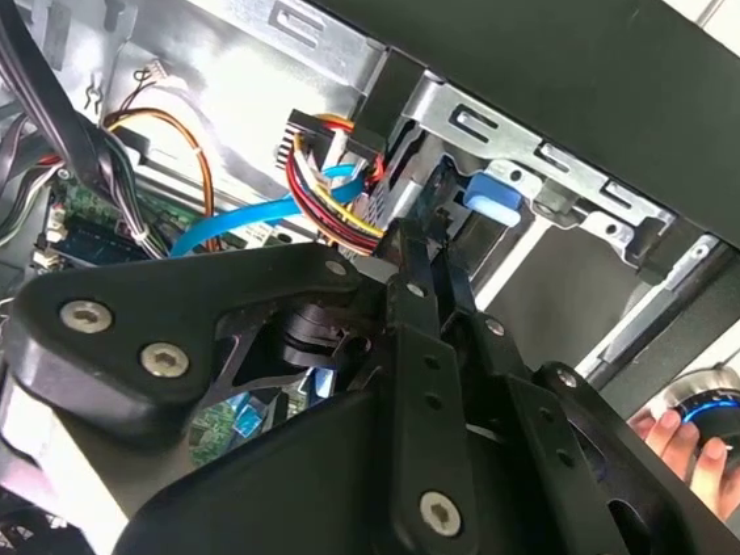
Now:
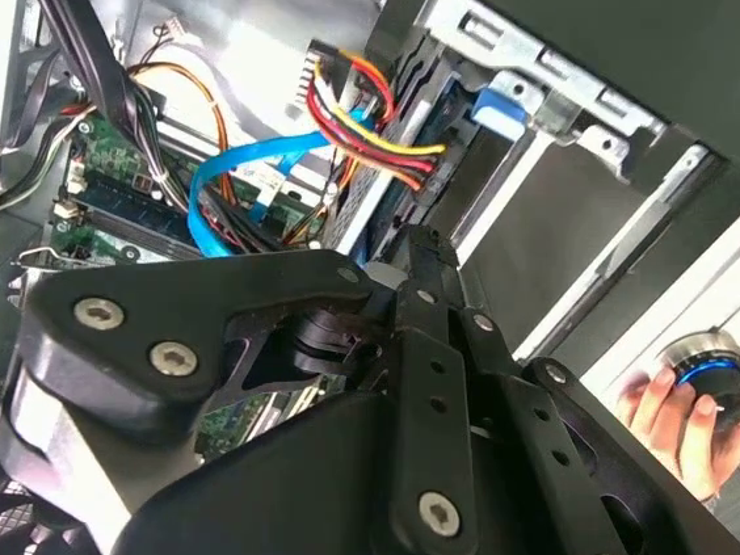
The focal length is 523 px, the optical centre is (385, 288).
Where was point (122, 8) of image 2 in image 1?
[97, 61]
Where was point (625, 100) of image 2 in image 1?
[630, 192]
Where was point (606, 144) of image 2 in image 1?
[611, 229]
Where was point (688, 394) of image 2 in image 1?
[693, 436]
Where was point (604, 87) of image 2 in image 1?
[607, 180]
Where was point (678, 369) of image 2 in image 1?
[682, 407]
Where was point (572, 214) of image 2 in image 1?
[573, 274]
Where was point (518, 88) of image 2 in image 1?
[516, 174]
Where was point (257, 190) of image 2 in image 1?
[244, 242]
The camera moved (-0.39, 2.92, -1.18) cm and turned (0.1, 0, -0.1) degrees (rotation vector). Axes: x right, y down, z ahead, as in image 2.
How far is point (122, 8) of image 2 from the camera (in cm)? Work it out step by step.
Same point in image 1: (97, 61)
Lens distortion: small
With the camera's turn undone = (97, 61) rotated by (-0.1, 0, 0.1) degrees = (98, 62)
Parallax in y = 62 − 8 = 54 px
Pixels from centre = 62 − 288 = -226 px
Depth = (focal length × move down − pixels from centre × move ahead) / parallax = (523 × 2.92 − (-226) × (-1.18)) / 54 = (1527.16 − 266.68) / 54 = 1260.48 / 54 = 23.3 cm
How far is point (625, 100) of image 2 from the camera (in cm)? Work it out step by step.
Same point in image 1: (630, 192)
Lens distortion: small
With the camera's turn undone = (630, 192) rotated by (-0.1, 0, 0.1) degrees = (630, 193)
Parallax in y = 193 − 100 = 93 px
Pixels from centre = 193 − 288 = -95 px
Depth = (focal length × move down − pixels from centre × move ahead) / parallax = (523 × 2.92 − (-95) × (-1.18)) / 93 = (1527.16 − 112.1) / 93 = 1415.06 / 93 = 15.2 cm
